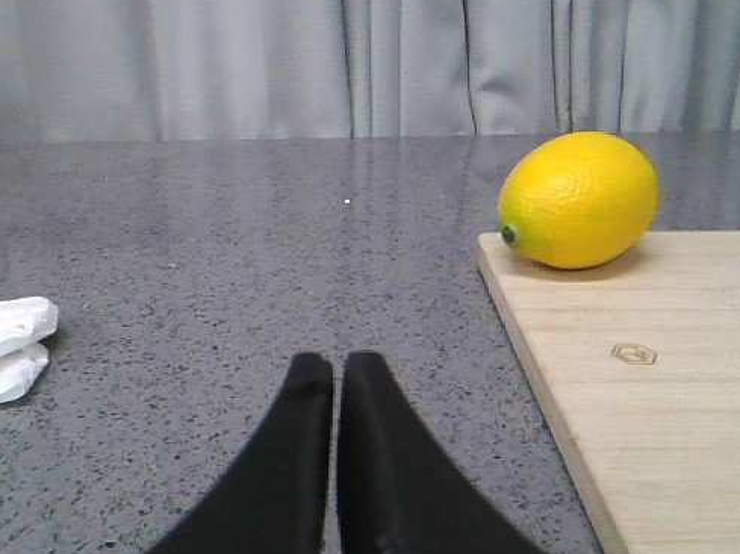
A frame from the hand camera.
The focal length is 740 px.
1. Robot, how far forward along the approach axis is the wooden board located at (672,356) from your fingertips?
approximately 15.9cm
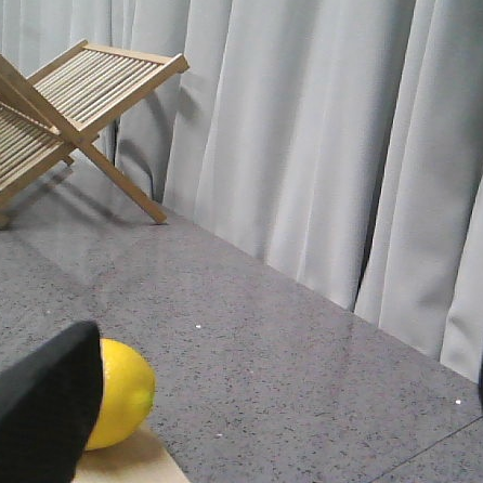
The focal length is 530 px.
2. Robot, how far forward along the approach axis is the wooden board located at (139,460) from your fingertips?
approximately 15.9cm
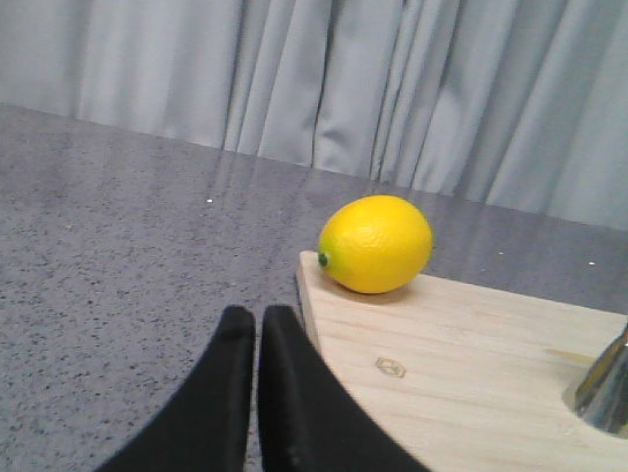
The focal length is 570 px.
3. Robot, how far forward along the approach axis is the yellow lemon from your fingertips?
approximately 23.5cm
